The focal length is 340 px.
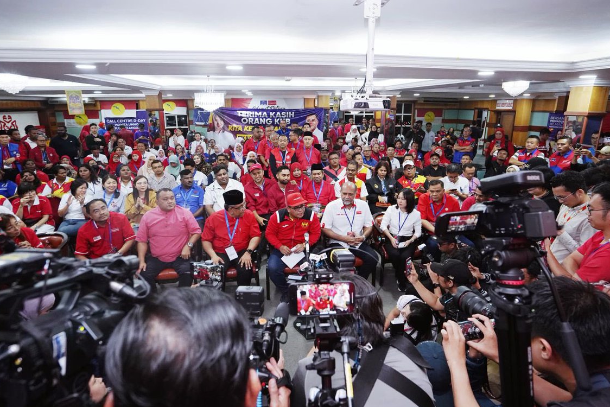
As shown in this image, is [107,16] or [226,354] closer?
[226,354]

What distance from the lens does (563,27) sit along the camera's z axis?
13.0 feet

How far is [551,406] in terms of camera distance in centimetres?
103

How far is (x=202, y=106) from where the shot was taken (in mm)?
8658

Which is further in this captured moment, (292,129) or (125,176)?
(292,129)

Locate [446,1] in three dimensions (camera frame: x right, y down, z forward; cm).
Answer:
(131, -187, 316)

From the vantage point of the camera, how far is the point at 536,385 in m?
1.36

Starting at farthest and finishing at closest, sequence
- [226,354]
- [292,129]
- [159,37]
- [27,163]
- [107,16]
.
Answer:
[292,129]
[27,163]
[159,37]
[107,16]
[226,354]

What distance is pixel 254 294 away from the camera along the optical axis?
164 centimetres

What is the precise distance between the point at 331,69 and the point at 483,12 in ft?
8.05

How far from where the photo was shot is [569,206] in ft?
9.43

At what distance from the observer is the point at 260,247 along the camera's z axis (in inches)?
175

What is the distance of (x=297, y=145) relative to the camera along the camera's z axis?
727 cm

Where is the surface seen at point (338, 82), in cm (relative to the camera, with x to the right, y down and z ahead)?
(108, -385, 1079)

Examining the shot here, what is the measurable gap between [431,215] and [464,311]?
2813 mm

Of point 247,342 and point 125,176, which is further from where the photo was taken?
point 125,176

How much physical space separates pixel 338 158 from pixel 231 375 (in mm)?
5811

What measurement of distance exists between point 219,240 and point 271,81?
7.97m

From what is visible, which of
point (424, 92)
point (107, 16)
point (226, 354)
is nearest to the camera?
point (226, 354)

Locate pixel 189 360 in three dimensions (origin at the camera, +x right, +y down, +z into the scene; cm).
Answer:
(-23, 31, 66)

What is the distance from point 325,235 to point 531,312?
3.18 meters

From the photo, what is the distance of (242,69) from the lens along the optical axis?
5.52 m

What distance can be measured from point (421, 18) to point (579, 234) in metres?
2.64
